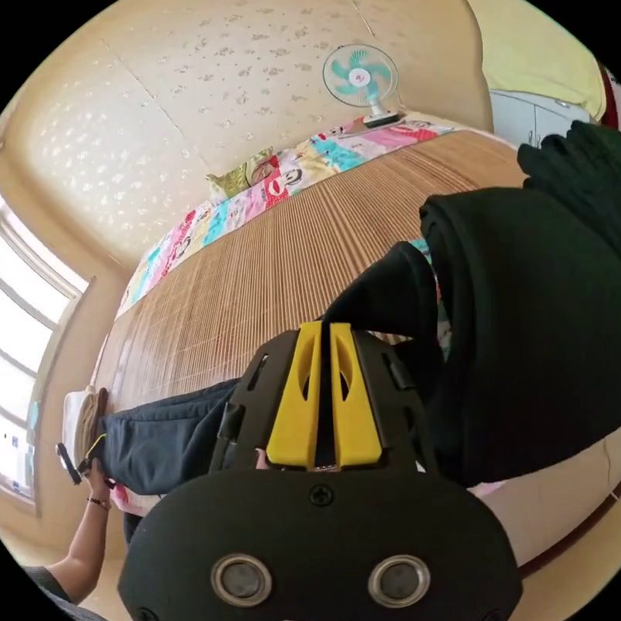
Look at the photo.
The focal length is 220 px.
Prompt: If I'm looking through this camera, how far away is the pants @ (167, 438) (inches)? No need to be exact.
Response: 13 inches

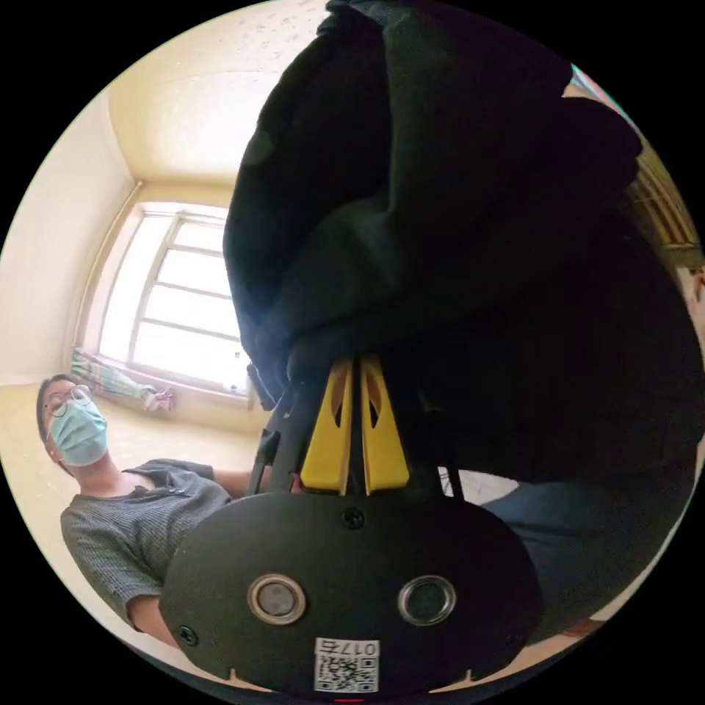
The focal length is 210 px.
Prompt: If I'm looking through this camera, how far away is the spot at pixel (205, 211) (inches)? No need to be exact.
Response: 55 inches

